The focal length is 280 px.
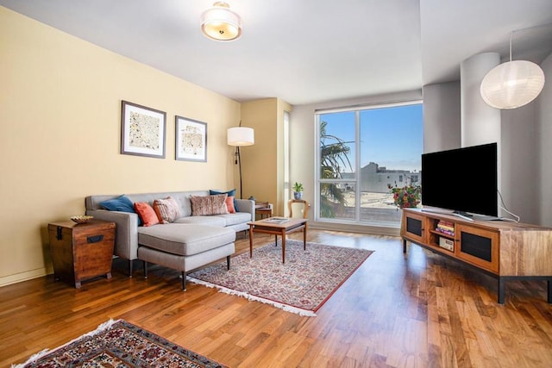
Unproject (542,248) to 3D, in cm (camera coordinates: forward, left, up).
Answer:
(223, -215, -52)

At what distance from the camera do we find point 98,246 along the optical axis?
2.70 m

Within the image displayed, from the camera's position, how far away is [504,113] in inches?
138

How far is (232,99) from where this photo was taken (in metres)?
5.63

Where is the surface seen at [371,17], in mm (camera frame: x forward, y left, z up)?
(2750, -953, 1665)

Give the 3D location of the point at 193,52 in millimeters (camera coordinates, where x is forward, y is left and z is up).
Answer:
(3512, 1052, 1685)

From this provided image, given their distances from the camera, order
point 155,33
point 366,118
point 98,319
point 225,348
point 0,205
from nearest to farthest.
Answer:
point 225,348
point 98,319
point 0,205
point 155,33
point 366,118

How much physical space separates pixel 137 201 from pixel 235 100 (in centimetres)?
303

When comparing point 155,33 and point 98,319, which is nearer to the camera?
point 98,319

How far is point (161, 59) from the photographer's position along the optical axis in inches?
148

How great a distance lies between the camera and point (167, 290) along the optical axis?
2514mm

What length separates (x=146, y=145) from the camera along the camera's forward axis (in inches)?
156

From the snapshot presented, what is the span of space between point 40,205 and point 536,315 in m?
4.51

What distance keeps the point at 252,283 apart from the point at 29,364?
1596 mm

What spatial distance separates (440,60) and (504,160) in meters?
1.51

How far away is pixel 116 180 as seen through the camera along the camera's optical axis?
11.8 feet

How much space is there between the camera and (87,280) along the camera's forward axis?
271cm

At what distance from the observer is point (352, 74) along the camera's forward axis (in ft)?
14.0

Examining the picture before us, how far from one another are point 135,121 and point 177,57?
3.43ft

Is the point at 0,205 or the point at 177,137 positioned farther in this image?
the point at 177,137

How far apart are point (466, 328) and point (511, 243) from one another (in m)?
0.90

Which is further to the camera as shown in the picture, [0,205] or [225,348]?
[0,205]

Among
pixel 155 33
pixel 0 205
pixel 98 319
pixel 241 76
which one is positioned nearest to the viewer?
pixel 98 319
